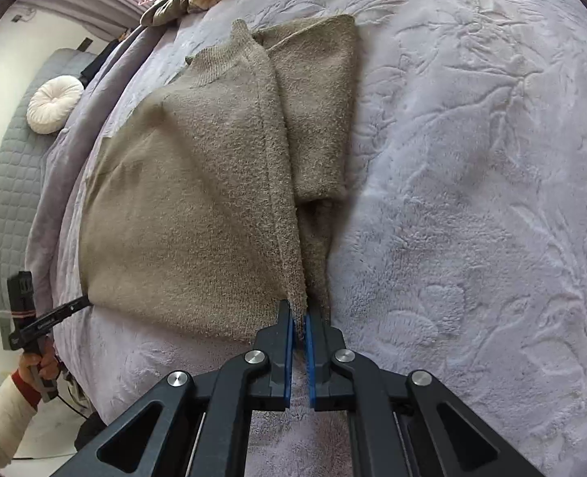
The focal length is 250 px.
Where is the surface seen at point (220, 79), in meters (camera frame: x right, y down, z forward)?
(-0.066, -0.142, 0.185)

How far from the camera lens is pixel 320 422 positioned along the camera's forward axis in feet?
0.400

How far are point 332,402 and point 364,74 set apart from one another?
210 millimetres

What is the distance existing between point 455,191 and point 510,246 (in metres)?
0.045

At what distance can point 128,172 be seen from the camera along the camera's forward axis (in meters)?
0.240

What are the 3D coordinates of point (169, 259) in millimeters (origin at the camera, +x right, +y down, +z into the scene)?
(-98, 16, 180)

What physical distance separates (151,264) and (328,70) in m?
0.216

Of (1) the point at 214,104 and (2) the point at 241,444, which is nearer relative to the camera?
(2) the point at 241,444

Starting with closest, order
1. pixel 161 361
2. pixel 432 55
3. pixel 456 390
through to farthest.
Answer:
pixel 456 390 < pixel 432 55 < pixel 161 361

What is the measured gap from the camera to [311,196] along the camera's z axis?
0.464 ft

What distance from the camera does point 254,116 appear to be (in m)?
0.152

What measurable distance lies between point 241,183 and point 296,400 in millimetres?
137

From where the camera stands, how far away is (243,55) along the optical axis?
0.595ft

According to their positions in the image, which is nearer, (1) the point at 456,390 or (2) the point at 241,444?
(2) the point at 241,444

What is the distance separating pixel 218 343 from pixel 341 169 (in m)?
0.138

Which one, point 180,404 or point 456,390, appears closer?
point 180,404

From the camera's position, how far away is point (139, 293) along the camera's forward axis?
19.7 centimetres

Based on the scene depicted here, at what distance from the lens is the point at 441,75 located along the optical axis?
0.130 metres

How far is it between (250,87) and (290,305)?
0.158 meters

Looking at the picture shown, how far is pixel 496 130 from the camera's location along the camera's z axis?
0.103 m

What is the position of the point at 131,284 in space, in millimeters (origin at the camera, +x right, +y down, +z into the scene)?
(-159, 44, 206)

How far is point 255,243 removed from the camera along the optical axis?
139mm

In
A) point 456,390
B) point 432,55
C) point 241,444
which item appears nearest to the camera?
point 241,444
